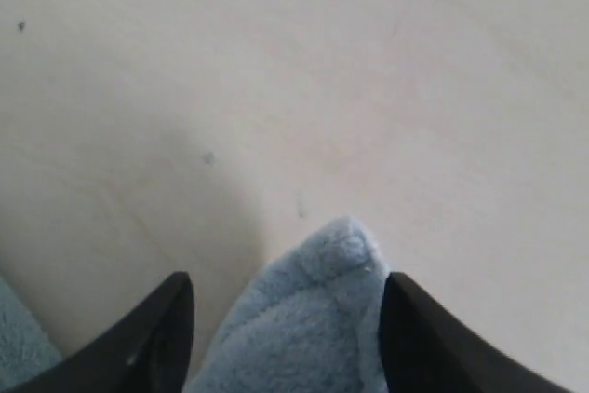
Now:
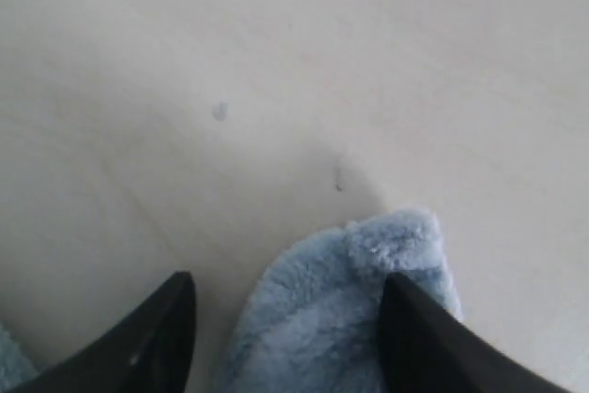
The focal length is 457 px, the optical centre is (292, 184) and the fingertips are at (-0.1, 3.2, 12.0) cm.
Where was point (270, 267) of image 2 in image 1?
[253, 278]
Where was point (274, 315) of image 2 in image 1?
[250, 312]
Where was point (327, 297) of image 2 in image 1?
[290, 298]
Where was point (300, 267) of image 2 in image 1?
[271, 276]
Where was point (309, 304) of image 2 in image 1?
[276, 304]
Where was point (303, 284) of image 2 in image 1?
[272, 289]
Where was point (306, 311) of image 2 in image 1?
[273, 309]
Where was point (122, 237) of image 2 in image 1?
[130, 250]
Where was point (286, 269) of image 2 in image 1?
[261, 276]
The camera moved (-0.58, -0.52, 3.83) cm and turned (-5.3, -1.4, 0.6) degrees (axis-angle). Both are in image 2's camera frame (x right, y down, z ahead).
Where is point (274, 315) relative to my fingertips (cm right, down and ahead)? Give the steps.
In image 1: (250, 312)
Lens distortion: small
Without the rotation = (250, 312) rotated by (5.3, 1.4, -0.6) degrees = (263, 268)
Disparity in y = 268 - 315 = -47 px
Pixels from centre = 268 - 184 = 84 px
Depth = (focal length · move down - pixels from centre · move ahead) / disparity = (457 · (-0.52) - 84 · 3.83) / (-47) = (-237.64 - 321.72) / (-47) = -559.36 / (-47) = 11.9 cm
Right of the camera = (x - centre x) · depth / focal length = (274 - 292) · 11.9 / 457 = -0.5 cm
Down from the camera = (y - centre y) · depth / focal length = (315 - 184) · 11.9 / 457 = 3.4 cm
Offset = (right, down, depth) - fingertips = (-0.5, 3.4, 11.9) - (-0.1, 3.2, 12.0) = (-0.4, 0.2, -0.1) cm
Between the fingers? yes
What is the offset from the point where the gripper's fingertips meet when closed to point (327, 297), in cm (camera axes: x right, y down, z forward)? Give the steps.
In image 1: (290, 298)
Lens distortion: small
Without the rotation = (290, 298) rotated by (5.3, 1.4, -0.6) degrees = (302, 254)
Disparity in y = 254 - 297 = -43 px
Pixels from centre = 254 - 184 = 70 px
Depth = (focal length · move down - pixels from centre · move ahead) / disparity = (457 · (-0.52) - 70 · 3.83) / (-43) = (-237.64 - 268.1) / (-43) = -505.74 / (-43) = 11.8 cm
Right of the camera = (x - centre x) · depth / focal length = (327 - 292) · 11.8 / 457 = 0.9 cm
Down from the camera = (y - centre y) · depth / focal length = (297 - 184) · 11.8 / 457 = 2.9 cm
Offset = (right, down, depth) - fingertips = (0.9, 2.9, 11.8) - (-0.1, 3.2, 12.0) = (1.0, -0.3, -0.2) cm
Between the fingers? yes
